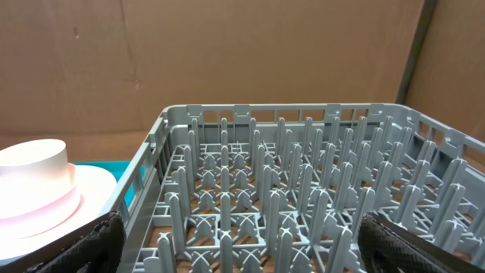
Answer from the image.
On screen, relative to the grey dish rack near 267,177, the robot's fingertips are lower.
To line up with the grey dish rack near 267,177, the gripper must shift right.
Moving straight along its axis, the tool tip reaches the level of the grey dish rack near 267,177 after 18.0 centimetres.
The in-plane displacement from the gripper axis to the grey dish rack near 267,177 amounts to 3.2 centimetres right and 9.9 centimetres down.
